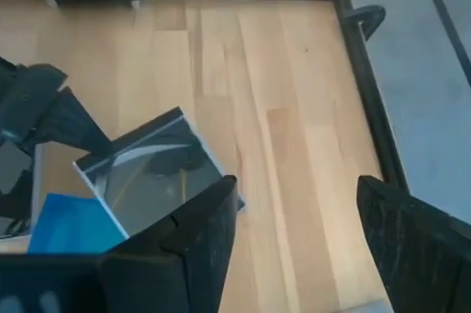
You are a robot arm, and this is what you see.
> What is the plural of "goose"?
Geese
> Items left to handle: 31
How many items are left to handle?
31 items
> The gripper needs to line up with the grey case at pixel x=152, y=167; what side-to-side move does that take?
12.9 cm to the left
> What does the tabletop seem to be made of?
Light wood
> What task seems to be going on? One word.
Sorting
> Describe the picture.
A view between two dark gripper fingers shows a wooden tabletop with a flat, shiny, dark square item, something bright blue beneath it, and another black gripper-like device reaching in from the left.
